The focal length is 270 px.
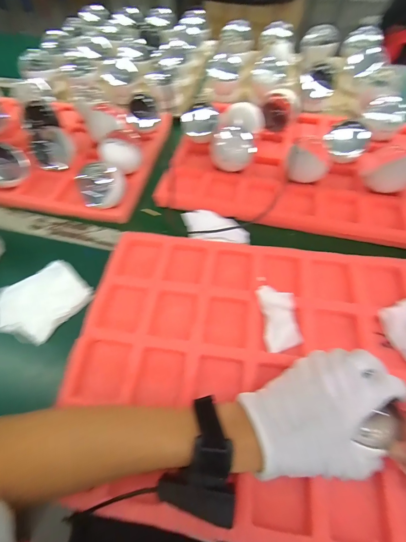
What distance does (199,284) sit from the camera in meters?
0.371

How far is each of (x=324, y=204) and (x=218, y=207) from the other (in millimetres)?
180

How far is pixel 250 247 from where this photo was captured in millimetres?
410

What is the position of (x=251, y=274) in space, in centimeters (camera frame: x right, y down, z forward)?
(6.9, 0.6, 37.8)

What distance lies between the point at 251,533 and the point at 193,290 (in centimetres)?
25.2

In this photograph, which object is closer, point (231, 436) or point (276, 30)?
point (231, 436)

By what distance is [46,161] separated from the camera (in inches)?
20.40

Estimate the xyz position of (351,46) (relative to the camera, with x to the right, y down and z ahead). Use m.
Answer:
(0.374, -0.566, 0.670)

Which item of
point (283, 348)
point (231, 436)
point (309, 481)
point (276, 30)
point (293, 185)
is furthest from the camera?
point (276, 30)

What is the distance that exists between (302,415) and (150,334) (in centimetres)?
19.4

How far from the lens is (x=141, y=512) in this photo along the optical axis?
0.247m

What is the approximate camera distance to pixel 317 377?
0.794ft

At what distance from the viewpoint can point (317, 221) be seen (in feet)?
1.444

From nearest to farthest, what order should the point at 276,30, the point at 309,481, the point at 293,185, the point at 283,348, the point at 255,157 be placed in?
the point at 309,481
the point at 283,348
the point at 293,185
the point at 255,157
the point at 276,30

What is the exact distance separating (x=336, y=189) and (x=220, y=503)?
478 millimetres

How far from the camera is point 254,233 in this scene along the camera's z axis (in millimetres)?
458

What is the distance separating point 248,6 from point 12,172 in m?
2.084

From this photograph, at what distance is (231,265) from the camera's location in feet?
1.276

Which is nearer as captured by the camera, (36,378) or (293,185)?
(293,185)

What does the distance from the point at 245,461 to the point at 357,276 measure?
275mm

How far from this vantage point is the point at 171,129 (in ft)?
2.060

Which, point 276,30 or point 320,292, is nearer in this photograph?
point 320,292

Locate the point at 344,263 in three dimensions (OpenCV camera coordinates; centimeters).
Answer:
(20.1, -1.0, 37.8)
